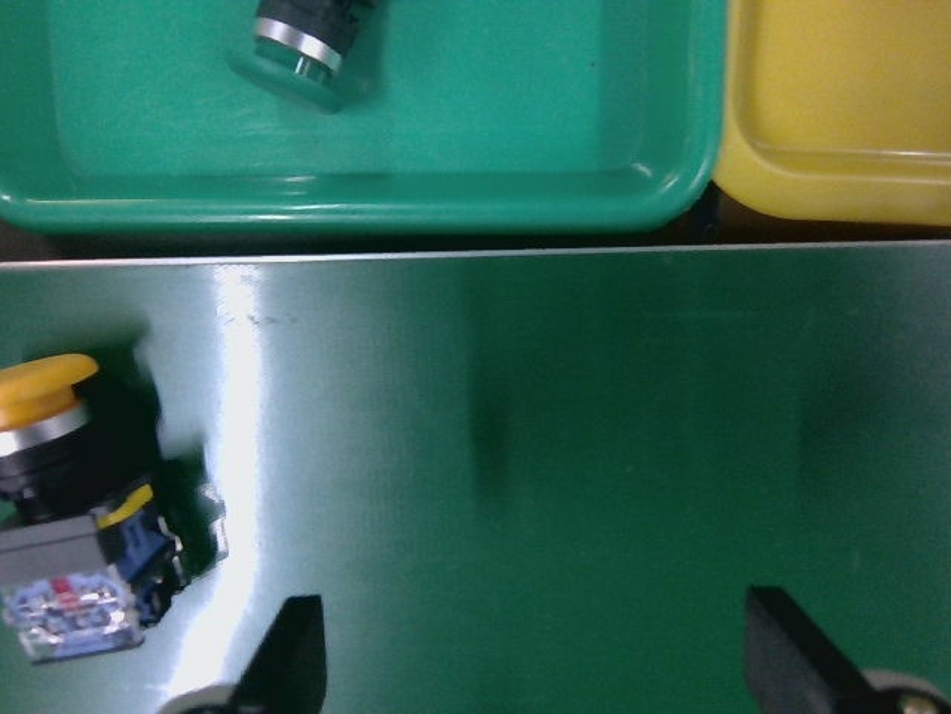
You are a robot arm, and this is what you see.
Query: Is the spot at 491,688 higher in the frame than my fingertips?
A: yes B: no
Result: B
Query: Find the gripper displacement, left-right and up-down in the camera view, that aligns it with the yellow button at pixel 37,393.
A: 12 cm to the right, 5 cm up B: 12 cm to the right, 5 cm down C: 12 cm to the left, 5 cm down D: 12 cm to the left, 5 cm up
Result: D
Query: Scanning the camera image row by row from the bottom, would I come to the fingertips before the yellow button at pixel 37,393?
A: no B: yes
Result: B
